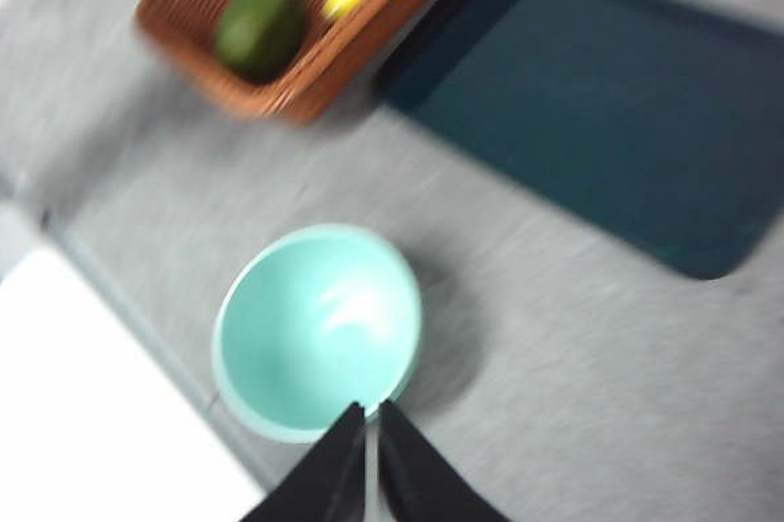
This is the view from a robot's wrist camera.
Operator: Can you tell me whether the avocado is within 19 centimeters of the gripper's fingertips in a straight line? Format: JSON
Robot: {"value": false}
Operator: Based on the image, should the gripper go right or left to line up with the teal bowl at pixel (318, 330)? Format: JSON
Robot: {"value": "left"}
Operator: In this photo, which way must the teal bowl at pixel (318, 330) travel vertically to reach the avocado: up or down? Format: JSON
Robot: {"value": "up"}
